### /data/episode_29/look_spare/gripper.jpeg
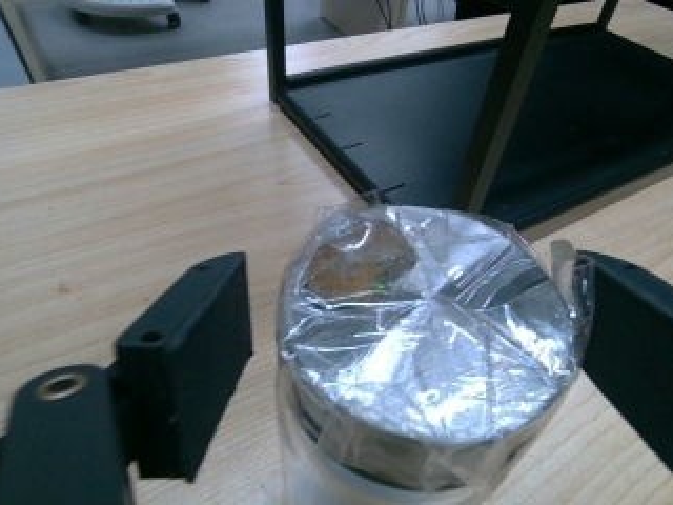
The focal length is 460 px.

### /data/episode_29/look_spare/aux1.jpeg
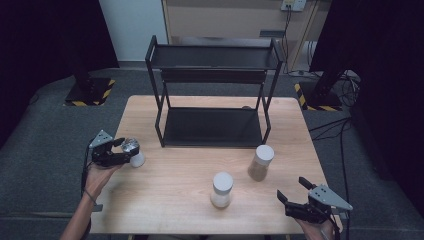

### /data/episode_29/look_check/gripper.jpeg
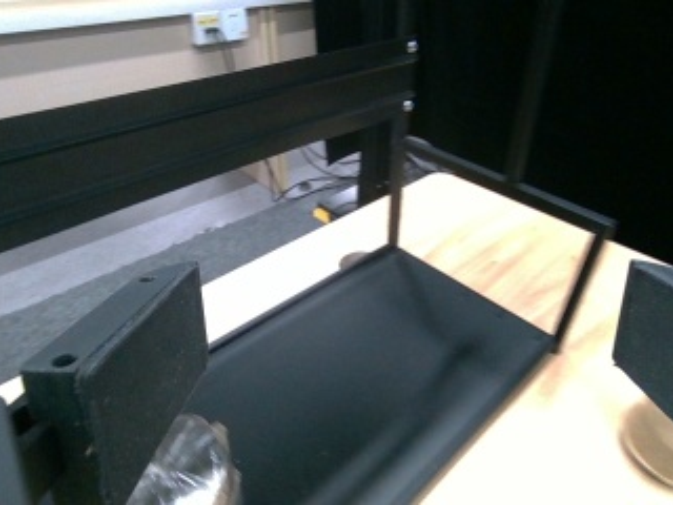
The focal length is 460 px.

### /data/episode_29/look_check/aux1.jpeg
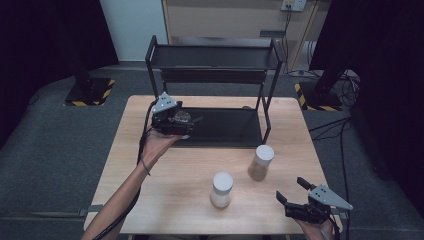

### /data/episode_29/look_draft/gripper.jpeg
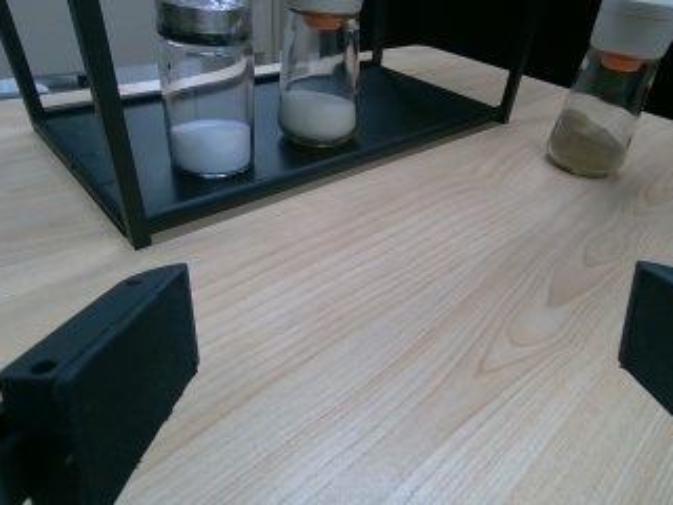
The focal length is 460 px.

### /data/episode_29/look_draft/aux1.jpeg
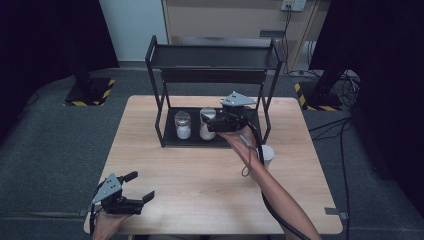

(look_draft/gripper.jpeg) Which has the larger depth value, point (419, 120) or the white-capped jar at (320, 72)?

Point (419, 120)

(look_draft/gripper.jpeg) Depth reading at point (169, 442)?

17.2 centimeters

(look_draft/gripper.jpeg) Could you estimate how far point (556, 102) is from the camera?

57.8 centimeters

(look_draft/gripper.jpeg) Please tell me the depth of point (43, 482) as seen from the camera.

6.3 centimeters

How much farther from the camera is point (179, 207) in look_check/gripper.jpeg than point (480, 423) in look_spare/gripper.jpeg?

185.2 centimeters

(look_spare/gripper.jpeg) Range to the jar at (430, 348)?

7.4 centimeters

